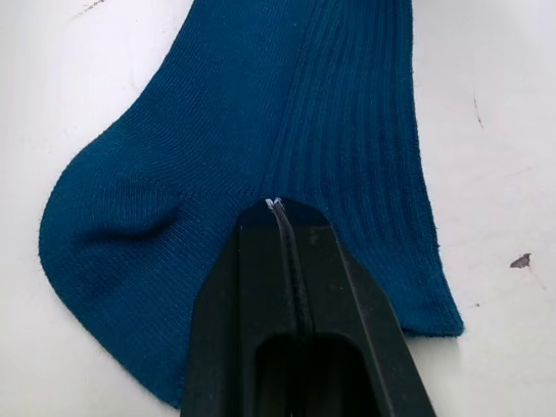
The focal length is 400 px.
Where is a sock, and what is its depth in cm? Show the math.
Pixel: (279, 94)
Edges: (54, 189), (416, 132)
Apparent span = sqrt((416 - 54)^2 + (189 - 132)^2) = 366 px
Physical span ≈ 9.5 cm
Depth = focal length * physical span / apparent span = 400 * 9.5 / 366 = 10.4 cm
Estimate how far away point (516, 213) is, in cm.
10.1
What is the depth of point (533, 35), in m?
0.13
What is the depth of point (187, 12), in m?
0.13
